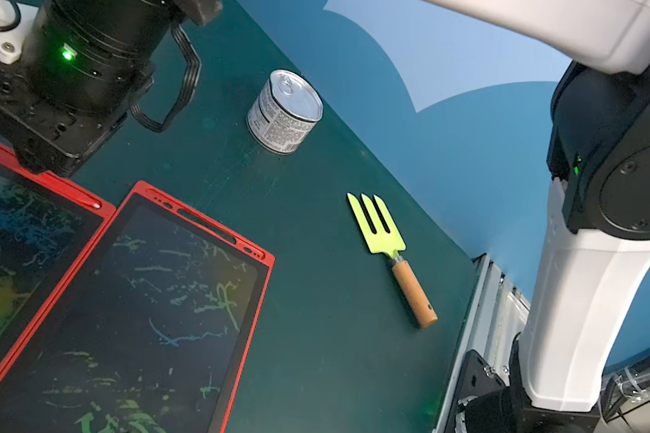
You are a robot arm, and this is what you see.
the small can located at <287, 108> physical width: 6.7 centimeters
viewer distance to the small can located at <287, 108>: 45.1 centimeters
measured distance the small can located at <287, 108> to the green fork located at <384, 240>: 19.6 centimeters
